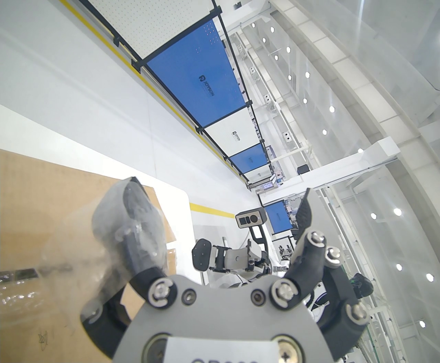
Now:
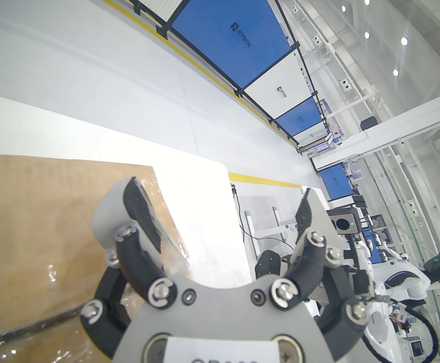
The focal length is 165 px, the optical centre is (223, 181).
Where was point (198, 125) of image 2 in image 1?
[159, 153]
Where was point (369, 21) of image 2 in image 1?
[307, 90]
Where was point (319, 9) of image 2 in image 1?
[271, 75]
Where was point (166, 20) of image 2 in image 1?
[142, 57]
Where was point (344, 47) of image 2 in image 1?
[287, 107]
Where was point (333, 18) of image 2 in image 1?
[281, 83]
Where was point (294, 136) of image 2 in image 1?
[245, 173]
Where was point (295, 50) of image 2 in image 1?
[249, 106]
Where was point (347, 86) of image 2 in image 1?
[288, 137]
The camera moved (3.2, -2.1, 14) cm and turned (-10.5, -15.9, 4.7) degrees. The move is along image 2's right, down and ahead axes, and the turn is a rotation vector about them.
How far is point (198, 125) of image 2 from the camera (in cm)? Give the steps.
In image 1: (159, 153)
Lens distortion: small
Without the rotation = (159, 153) rotated by (10.5, 15.9, -4.7) degrees = (203, 127)
Parallax in x = 203 - 198 = 5 px, too small to triangulate
Depth by eye ~ 168.5 cm
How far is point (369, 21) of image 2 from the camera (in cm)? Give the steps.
In image 1: (307, 90)
Lens distortion: too large to triangulate
Depth by eye ~ 398.2 cm
